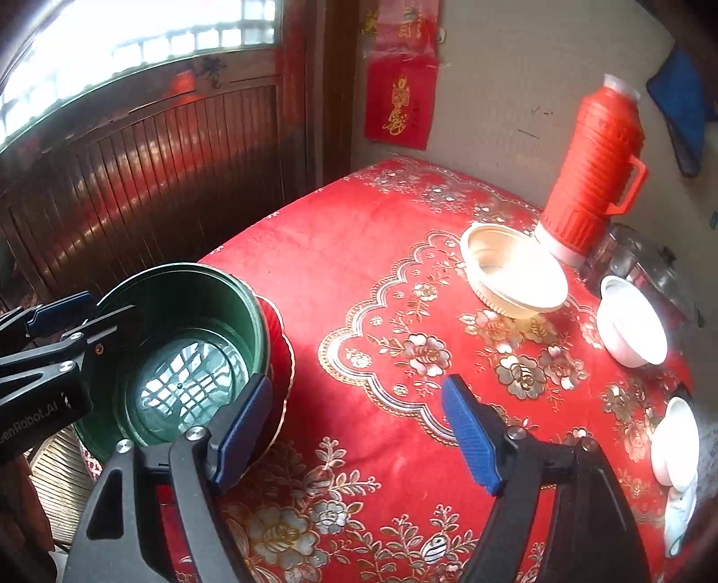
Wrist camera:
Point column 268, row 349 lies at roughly 16.5 centimetres from the camera.
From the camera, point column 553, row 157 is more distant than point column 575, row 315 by 13.6 centimetres.
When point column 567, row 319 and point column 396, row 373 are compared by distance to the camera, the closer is point column 396, row 373.
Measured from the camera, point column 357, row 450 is 18.7 centimetres away.
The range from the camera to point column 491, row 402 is 21.5 centimetres.
